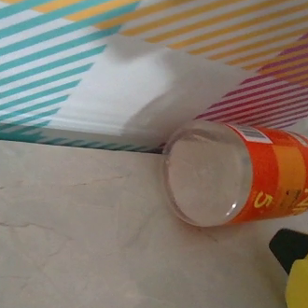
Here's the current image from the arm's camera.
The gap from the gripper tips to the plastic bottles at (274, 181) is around 5.4 inches.
